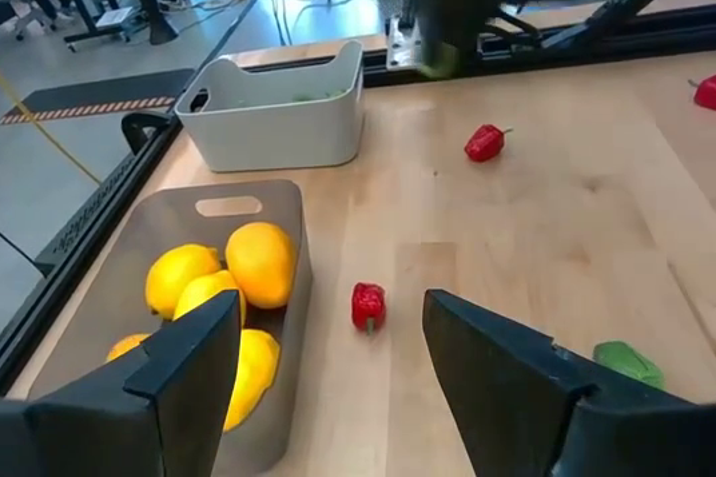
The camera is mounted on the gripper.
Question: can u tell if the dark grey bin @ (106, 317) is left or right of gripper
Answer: Left

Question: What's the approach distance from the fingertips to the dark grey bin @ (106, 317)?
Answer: 6.8 inches

